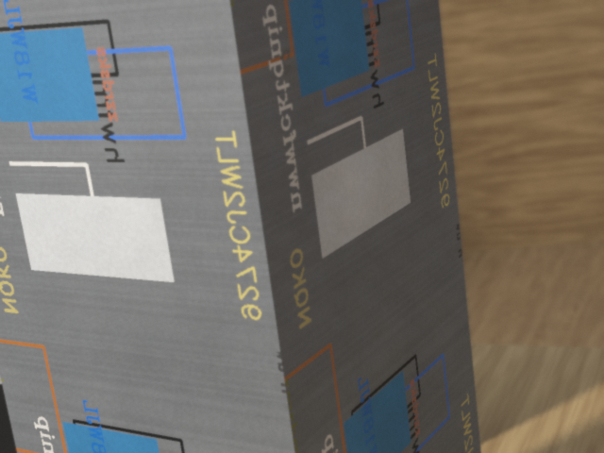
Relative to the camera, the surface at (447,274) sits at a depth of 0.246 meters.
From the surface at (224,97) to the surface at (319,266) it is 0.037 meters.
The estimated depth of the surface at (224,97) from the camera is 0.181 meters.
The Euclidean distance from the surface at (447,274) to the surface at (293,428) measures 0.065 meters.
